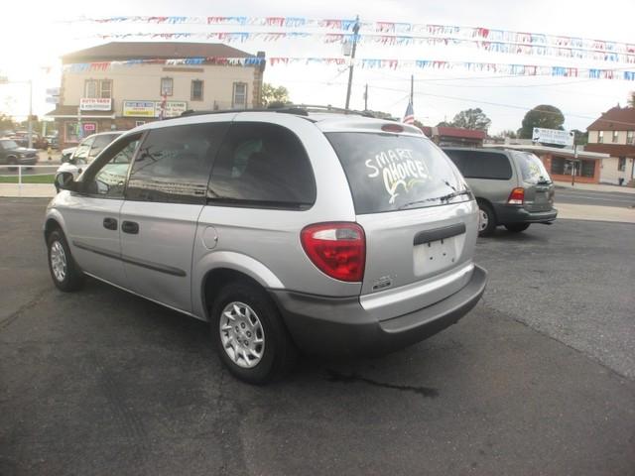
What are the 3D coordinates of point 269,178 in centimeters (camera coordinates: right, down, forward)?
(-29, -35, 310)

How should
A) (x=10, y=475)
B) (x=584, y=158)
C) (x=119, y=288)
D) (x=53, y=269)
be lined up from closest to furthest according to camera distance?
(x=10, y=475)
(x=119, y=288)
(x=53, y=269)
(x=584, y=158)

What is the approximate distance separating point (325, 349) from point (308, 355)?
0.22 metres

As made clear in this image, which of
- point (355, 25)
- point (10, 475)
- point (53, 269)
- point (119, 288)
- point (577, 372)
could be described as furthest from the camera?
point (355, 25)

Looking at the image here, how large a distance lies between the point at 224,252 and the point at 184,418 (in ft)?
3.21

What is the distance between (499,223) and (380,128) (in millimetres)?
6624

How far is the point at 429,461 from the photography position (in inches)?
99.2

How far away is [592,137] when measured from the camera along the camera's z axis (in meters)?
62.0

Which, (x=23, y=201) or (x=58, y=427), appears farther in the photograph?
(x=23, y=201)

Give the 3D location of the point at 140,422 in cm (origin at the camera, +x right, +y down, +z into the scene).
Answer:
(-96, 101, 282)

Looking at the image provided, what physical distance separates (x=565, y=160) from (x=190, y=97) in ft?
106

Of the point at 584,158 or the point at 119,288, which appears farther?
the point at 584,158

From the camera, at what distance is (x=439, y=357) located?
3764 millimetres

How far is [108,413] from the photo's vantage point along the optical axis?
2.91 meters

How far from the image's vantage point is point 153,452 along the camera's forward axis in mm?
2559

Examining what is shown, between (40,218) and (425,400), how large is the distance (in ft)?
29.7

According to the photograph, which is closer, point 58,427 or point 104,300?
point 58,427

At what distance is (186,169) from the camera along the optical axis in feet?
11.8

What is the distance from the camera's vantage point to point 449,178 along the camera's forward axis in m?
3.71

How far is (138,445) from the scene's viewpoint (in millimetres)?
2609

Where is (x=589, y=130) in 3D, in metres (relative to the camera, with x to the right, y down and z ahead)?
(32.62, -12.89, 62.09)

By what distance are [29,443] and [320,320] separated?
1.59 m

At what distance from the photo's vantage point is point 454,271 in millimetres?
3543
